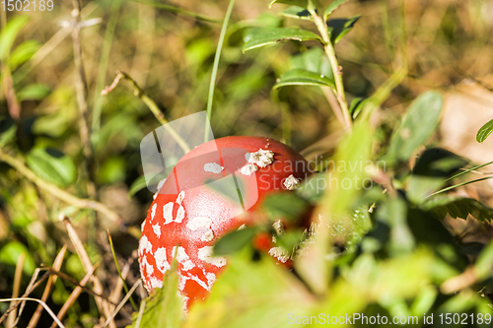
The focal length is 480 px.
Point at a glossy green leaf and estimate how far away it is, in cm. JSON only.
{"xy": [275, 36], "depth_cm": 14.0}
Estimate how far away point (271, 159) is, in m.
0.136
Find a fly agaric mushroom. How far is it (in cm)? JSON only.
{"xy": [212, 208], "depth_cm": 13.0}
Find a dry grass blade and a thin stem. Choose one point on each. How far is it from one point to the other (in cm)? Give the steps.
Dry grass blade: at (47, 288), depth: about 16.1 cm
Thin stem: at (149, 106), depth: about 17.2 cm
Difference in the image plane: about 7.0 cm
Depth difference = 17.2 - 16.1 = 1.1 cm
Total distance = sqrt(difference in the image plane^2 + depth difference^2) = sqrt(7.0^2 + 1.1^2) = 7.1 cm
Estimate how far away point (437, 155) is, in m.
0.138
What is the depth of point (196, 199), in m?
0.132
